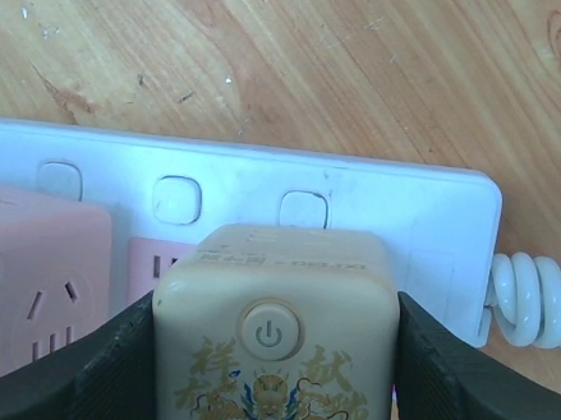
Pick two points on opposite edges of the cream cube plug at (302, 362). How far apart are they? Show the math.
Real size ~ 5.4 cm
Edge pixels: (157, 354), (393, 367)
Size in the image = sqrt((393 - 157)**2 + (367 - 354)**2) = 236 px
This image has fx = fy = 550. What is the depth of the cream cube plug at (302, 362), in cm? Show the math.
Distance = focal length * real size / size in the image = 550 * 5.4 / 236 = 12.6 cm
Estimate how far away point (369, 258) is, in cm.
13.9
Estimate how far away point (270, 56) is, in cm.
19.7
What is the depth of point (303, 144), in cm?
20.2
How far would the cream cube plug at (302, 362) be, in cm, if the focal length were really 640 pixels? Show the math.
Distance = focal length * real size / size in the image = 640 * 5.4 / 236 = 14.6 cm
